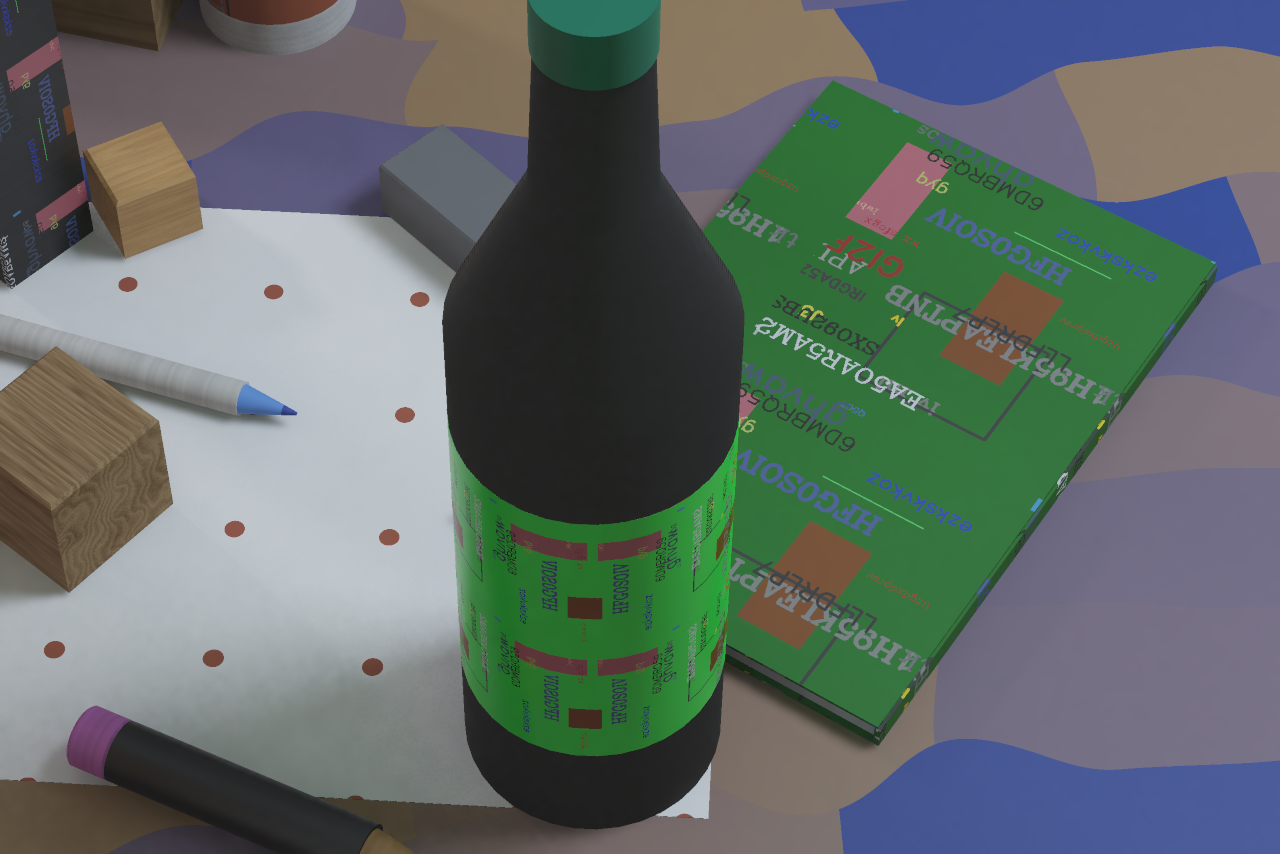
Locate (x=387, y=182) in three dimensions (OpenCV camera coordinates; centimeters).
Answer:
(-8.3, -8.0, 106.4)

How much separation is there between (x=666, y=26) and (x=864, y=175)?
0.337ft

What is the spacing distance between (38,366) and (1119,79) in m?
0.390

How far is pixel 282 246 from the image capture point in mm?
1070

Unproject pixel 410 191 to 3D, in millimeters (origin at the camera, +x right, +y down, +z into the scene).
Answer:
(-75, -77, 1055)

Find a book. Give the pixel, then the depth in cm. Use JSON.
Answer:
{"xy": [914, 389], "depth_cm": 102.4}

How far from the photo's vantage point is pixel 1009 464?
1006 mm

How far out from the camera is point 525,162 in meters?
1.095

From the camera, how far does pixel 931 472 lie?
1.004 meters

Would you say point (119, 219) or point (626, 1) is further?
point (119, 219)

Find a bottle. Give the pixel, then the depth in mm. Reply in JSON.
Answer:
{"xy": [593, 446], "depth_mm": 791}

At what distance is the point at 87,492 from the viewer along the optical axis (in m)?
0.960

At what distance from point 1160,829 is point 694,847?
0.445 feet

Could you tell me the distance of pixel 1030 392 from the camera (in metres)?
1.024

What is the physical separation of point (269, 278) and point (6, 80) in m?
0.115

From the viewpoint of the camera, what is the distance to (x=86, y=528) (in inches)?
38.19

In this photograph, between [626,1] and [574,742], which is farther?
[574,742]

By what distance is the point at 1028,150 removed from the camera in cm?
110.1
